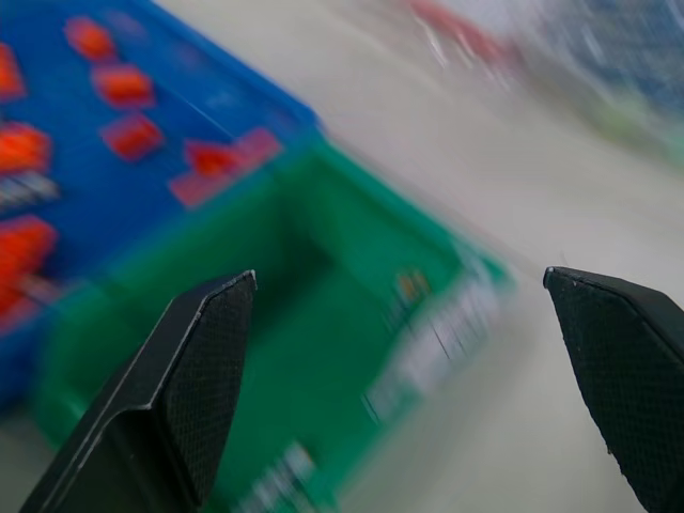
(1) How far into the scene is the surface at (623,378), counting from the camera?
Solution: The image puts the surface at (623,378) at a depth of 7 cm.
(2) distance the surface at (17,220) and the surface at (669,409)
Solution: distance from the surface at (17,220) to the surface at (669,409) is roughly 32 cm
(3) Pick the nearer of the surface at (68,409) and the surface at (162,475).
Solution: Of the surface at (68,409) and the surface at (162,475), the camera is closer to the surface at (162,475).
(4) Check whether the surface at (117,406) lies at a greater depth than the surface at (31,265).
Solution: no
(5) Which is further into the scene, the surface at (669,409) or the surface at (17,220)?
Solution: Given the surface at (669,409) and the surface at (17,220), the farther one from the lens is the surface at (17,220).
